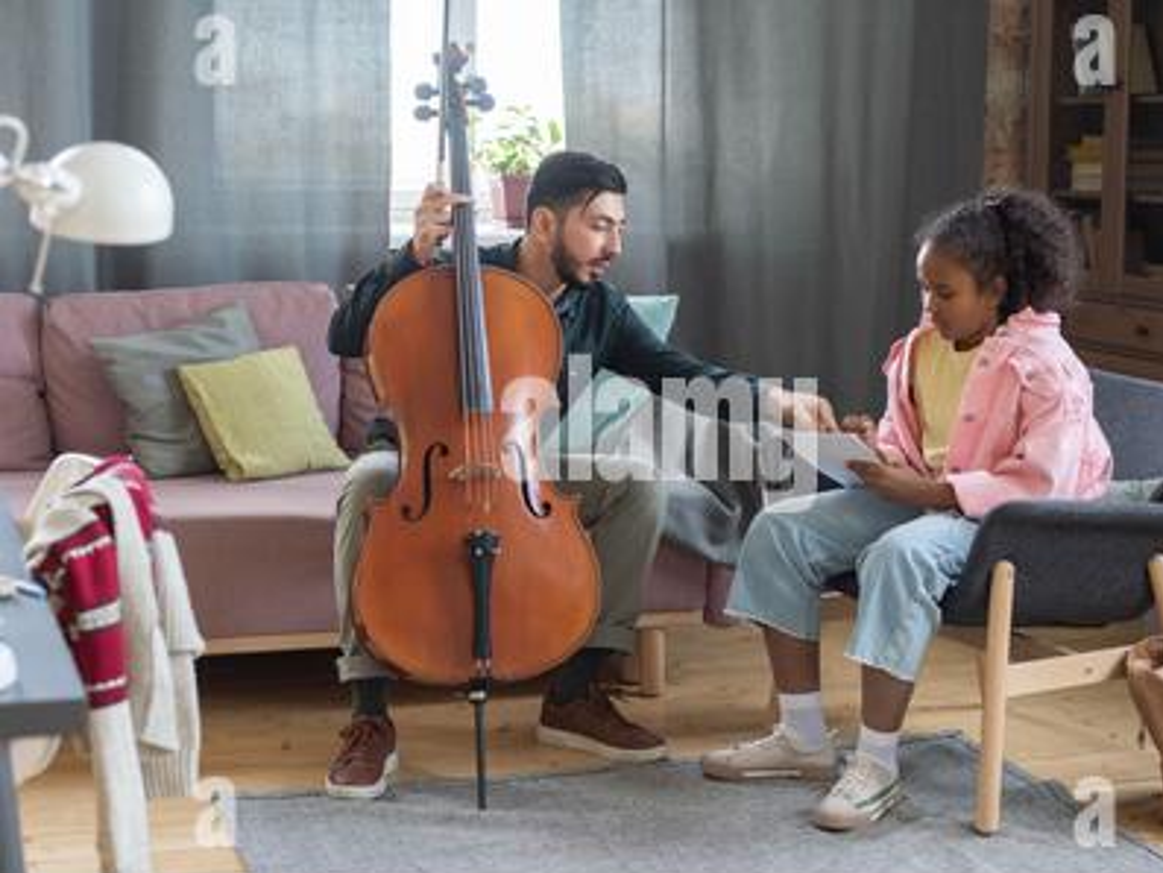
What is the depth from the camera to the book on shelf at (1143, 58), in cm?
470.3
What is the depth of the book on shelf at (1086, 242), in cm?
483.6
